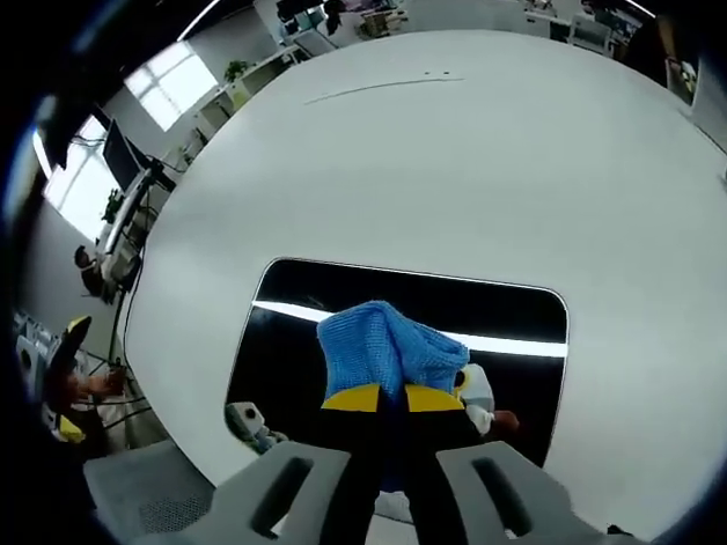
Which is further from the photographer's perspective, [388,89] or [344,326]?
[388,89]

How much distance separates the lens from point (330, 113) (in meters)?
0.305

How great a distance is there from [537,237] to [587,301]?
0.057m

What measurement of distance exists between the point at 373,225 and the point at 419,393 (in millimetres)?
130

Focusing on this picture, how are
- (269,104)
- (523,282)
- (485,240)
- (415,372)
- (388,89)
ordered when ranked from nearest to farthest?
(415,372) < (523,282) < (485,240) < (388,89) < (269,104)

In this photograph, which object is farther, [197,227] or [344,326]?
[197,227]

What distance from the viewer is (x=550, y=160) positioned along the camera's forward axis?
0.506ft

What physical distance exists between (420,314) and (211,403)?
20.5 cm

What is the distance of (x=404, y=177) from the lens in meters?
0.196

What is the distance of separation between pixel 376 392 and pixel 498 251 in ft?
0.383

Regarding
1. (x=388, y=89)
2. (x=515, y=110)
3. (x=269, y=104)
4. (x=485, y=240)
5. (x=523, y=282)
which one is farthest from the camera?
(x=269, y=104)

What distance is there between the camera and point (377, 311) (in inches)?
4.55

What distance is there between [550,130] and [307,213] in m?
0.271

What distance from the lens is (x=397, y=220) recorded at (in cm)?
18.0

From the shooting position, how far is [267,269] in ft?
0.664

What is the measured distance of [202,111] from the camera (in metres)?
2.655

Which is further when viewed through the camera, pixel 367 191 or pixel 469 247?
pixel 367 191

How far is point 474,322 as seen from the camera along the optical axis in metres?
0.126

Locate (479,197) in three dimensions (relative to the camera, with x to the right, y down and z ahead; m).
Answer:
(0.087, -0.058, 0.164)

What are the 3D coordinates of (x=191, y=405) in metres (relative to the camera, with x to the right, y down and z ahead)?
(-0.183, 0.136, 0.179)

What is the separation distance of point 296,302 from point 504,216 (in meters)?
0.164

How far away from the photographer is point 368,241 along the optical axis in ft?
0.592

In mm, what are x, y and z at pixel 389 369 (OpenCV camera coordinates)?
(11, 43, 101)
